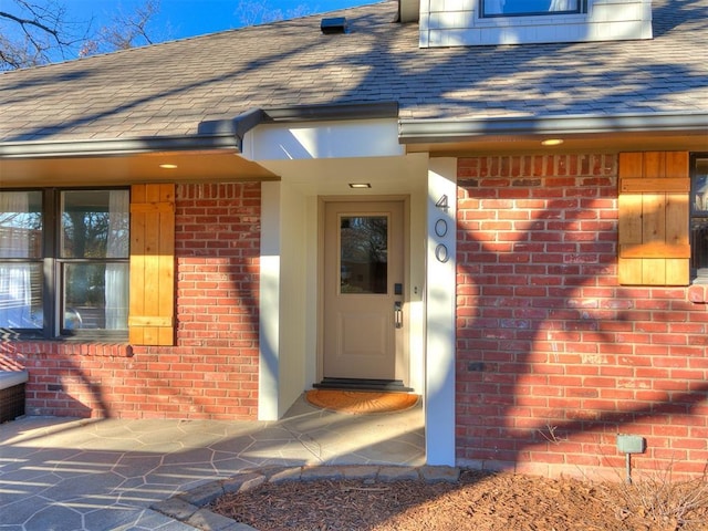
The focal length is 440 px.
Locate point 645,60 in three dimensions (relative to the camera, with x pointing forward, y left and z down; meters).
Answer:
(4.10, -2.69, -1.90)

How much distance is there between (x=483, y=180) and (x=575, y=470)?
2297 mm

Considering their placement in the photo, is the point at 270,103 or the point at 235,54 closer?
the point at 270,103

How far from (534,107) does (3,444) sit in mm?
5137

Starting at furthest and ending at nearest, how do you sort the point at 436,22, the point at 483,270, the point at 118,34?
the point at 118,34, the point at 436,22, the point at 483,270

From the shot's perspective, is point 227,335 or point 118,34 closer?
point 227,335

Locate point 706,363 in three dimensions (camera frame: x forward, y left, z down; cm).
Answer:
(325, -258, 72)

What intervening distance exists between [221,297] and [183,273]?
0.47m

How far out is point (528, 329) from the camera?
3.40m

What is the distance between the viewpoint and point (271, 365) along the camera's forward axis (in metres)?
4.41

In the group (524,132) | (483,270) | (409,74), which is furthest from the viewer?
(409,74)

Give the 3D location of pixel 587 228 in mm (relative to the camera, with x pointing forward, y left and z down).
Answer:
(3367, -1775, -281)

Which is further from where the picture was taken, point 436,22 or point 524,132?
point 436,22

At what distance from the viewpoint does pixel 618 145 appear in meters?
3.26

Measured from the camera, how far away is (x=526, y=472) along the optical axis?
337 cm

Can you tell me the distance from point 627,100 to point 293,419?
3972mm

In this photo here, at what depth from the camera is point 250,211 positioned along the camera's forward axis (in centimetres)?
447

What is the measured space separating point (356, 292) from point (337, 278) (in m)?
0.30

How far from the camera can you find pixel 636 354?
3297 millimetres

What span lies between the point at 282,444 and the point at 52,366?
266 cm

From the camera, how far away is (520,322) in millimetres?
3410

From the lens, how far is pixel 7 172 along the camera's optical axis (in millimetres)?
4148

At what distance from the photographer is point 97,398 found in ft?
15.0
